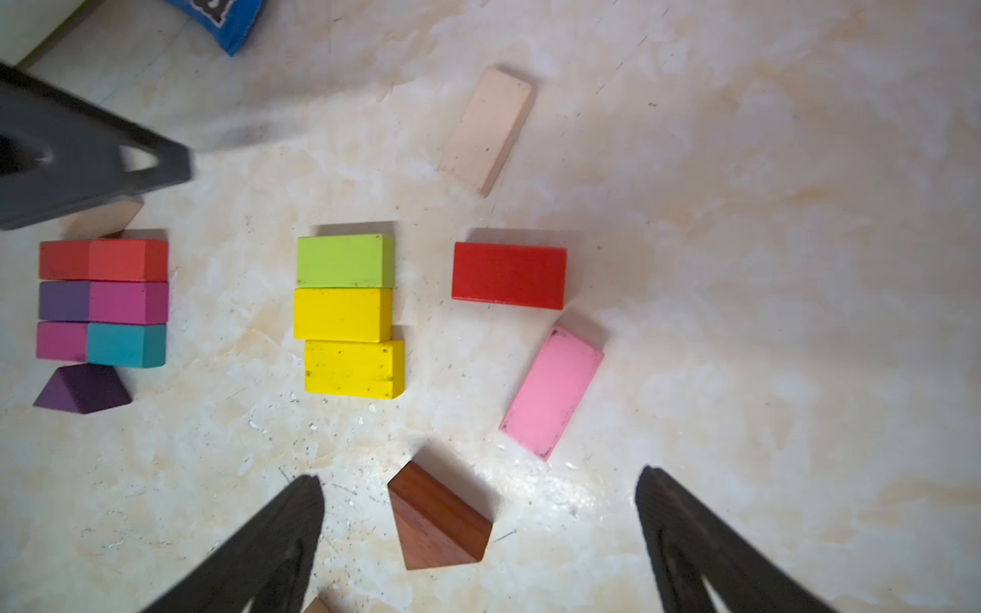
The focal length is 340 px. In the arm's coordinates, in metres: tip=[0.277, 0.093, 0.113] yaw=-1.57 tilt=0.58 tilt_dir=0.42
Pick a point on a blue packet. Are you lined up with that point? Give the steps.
Blue packet: at (223, 22)
Spot straight below the gripper: (524, 408)
Gap right in the image ≈ -0.206 m
Gap up in the image ≈ 0.233 m
Image right, in the arm's axes = (cos(yaw), sin(yaw)) = (cos(-1.57), sin(-1.57)) = (0.001, -1.000)
Image up, in the arm's axes = (-sin(yaw), cos(yaw)) = (1.000, 0.001)
Move = gap right × image right + gap up × image up = -0.206 × (0.001, -1.000) + 0.233 × (1.000, 0.001) = (0.233, 0.206) m
Goal = tip + move = (0.277, 0.093) + (0.233, 0.206) = (0.510, 0.299) m
Distance to move = √(0.233² + 0.206²) = 0.311 m
Lined up (within 0.02 m)? 0.311 ≥ 0.02, so no
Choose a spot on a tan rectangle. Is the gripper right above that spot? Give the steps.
Tan rectangle: at (478, 145)
Spot straight below the gripper: (524, 408)
Gap right in the image ≈ -0.025 m
Gap up in the image ≈ 0.134 m
Image right, in the arm's axes = (cos(yaw), sin(yaw)) = (cos(-1.57), sin(-1.57)) = (0.001, -1.000)
Image up, in the arm's axes = (-sin(yaw), cos(yaw)) = (1.000, 0.001)
Move = gap right × image right + gap up × image up = -0.025 × (0.001, -1.000) + 0.134 × (1.000, 0.001) = (0.134, 0.025) m
Goal = tip + move = (0.277, 0.093) + (0.134, 0.025) = (0.411, 0.118) m
Distance to move = √(0.134² + 0.025²) = 0.136 m
Lined up (within 0.02 m)? 0.136 ≥ 0.02, so no
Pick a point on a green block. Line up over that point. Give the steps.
Green block: at (335, 260)
Spot straight below the gripper: (524, 408)
Gap right in the image ≈ -0.115 m
Gap up in the image ≈ 0.077 m
Image right, in the arm's axes = (cos(yaw), sin(yaw)) = (cos(-1.57), sin(-1.57)) = (0.001, -1.000)
Image up, in the arm's axes = (-sin(yaw), cos(yaw)) = (1.000, 0.001)
Move = gap right × image right + gap up × image up = -0.115 × (0.001, -1.000) + 0.077 × (1.000, 0.001) = (0.077, 0.115) m
Goal = tip + move = (0.277, 0.093) + (0.077, 0.115) = (0.354, 0.208) m
Distance to move = √(0.077² + 0.115²) = 0.138 m
Lined up before the move (within 0.02 m)? 0.138 ≥ 0.02, so no
